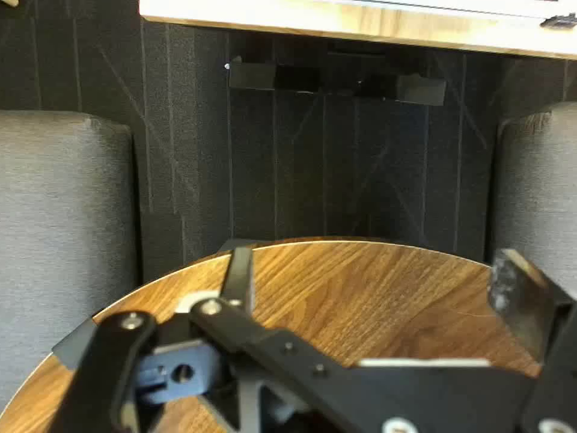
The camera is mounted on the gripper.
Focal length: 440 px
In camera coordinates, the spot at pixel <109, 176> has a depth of 121 centimeters.
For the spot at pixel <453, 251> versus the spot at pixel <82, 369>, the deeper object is the spot at pixel <453, 251>.
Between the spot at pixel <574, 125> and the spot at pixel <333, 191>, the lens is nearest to the spot at pixel <574, 125>.
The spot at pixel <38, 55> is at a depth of 147 centimeters.
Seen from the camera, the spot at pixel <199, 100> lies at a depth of 143 centimeters.
